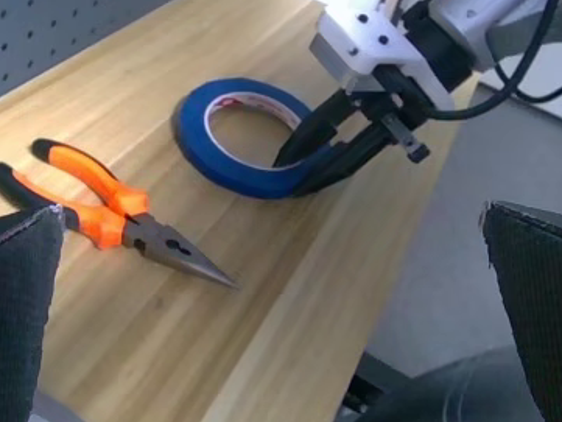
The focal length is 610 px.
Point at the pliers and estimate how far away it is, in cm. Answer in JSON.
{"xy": [119, 223], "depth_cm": 35.6}
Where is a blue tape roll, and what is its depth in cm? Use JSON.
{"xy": [226, 170], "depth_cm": 41.4}
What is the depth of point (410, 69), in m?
0.352
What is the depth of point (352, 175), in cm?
45.5
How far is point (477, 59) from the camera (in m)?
0.371
